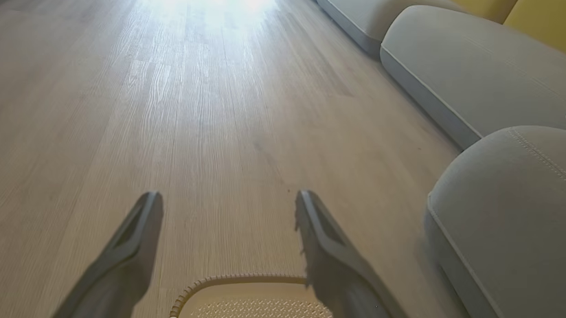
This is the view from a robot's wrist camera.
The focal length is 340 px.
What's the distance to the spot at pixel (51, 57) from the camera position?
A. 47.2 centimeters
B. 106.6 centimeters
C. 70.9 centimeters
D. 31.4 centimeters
B. 106.6 centimeters
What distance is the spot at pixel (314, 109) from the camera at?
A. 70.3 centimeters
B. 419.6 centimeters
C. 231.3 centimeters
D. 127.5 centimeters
D. 127.5 centimeters
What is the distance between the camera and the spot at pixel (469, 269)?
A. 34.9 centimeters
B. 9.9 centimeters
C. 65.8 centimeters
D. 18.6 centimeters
C. 65.8 centimeters
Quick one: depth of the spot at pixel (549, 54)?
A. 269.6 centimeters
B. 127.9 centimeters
B. 127.9 centimeters
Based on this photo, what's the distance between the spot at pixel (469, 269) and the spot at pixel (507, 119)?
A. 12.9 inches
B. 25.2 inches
B. 25.2 inches
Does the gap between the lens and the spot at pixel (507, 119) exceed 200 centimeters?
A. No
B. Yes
A. No
